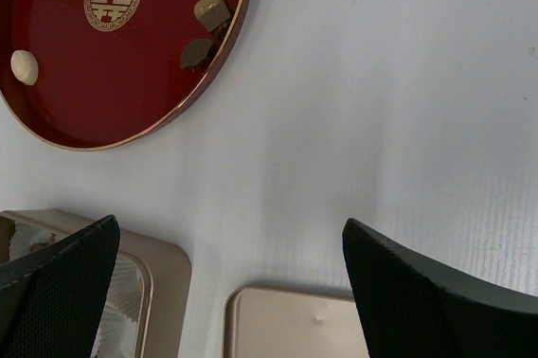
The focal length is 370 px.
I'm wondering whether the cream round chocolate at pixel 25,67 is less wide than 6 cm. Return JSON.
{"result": true}
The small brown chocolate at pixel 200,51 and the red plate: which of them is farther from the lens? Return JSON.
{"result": "red plate"}
